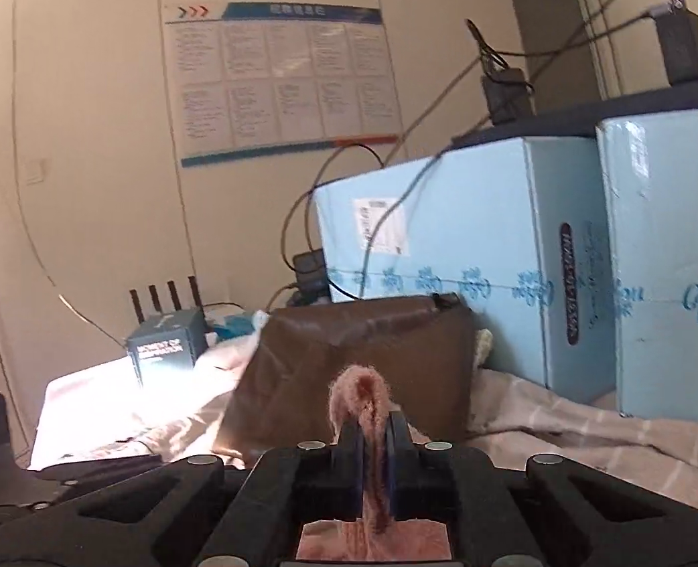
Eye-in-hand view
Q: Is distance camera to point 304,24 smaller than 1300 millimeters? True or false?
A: false
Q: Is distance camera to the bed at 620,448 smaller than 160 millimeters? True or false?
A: false
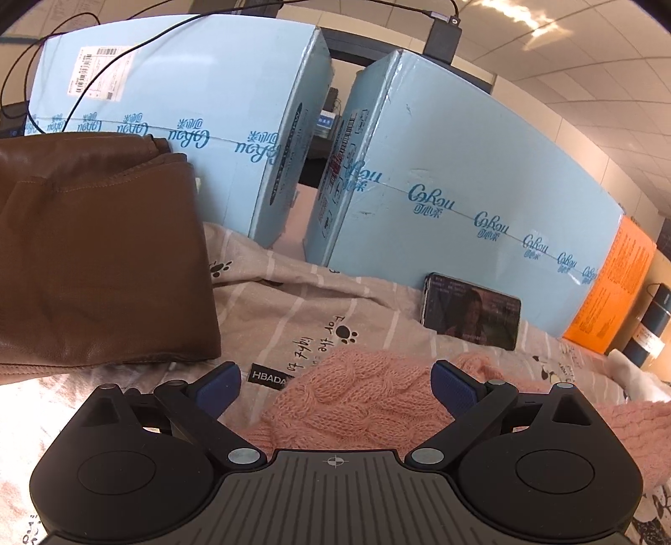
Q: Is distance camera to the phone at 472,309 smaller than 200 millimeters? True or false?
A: false
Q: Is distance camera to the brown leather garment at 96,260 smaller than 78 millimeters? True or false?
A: false
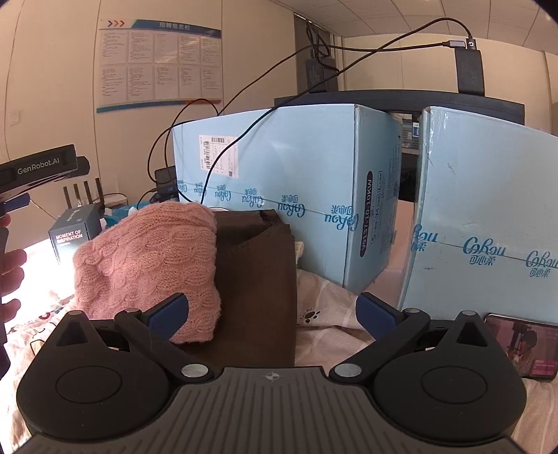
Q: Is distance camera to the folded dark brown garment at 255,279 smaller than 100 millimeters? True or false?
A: false
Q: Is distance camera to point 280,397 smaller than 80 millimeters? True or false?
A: true
